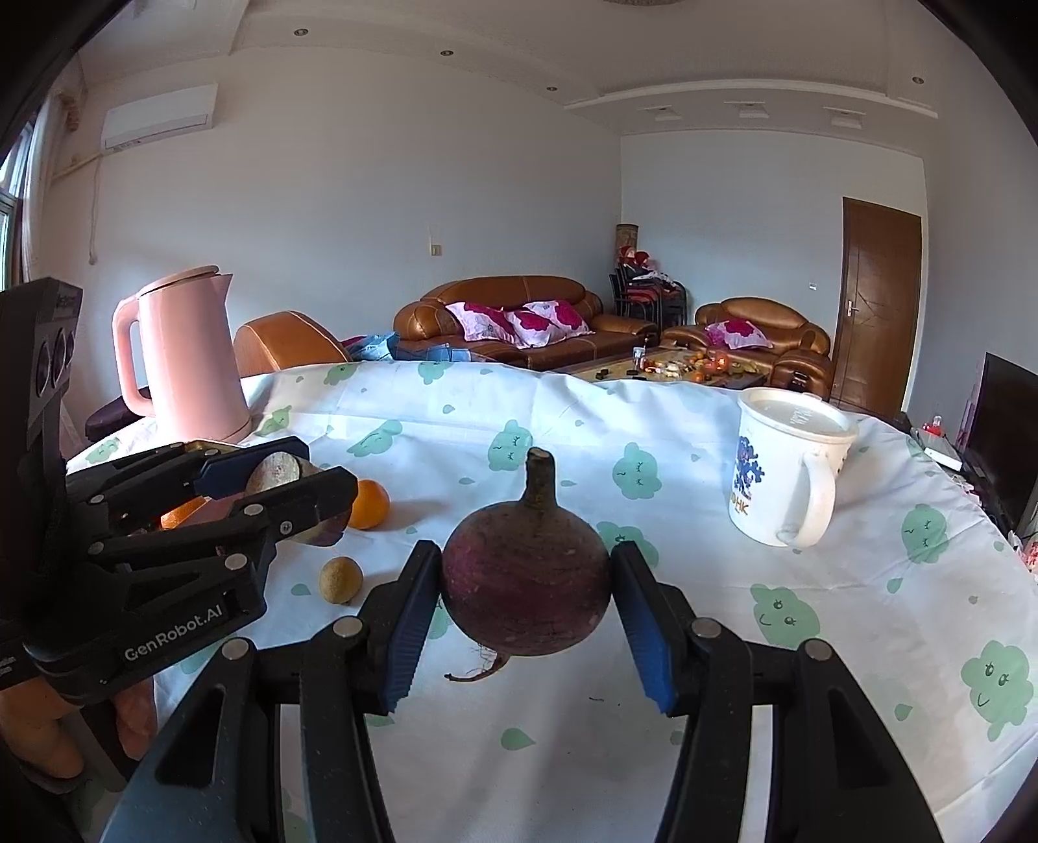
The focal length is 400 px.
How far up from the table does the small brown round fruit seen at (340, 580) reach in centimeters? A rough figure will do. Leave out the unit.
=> 2
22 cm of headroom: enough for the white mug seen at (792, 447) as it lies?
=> yes
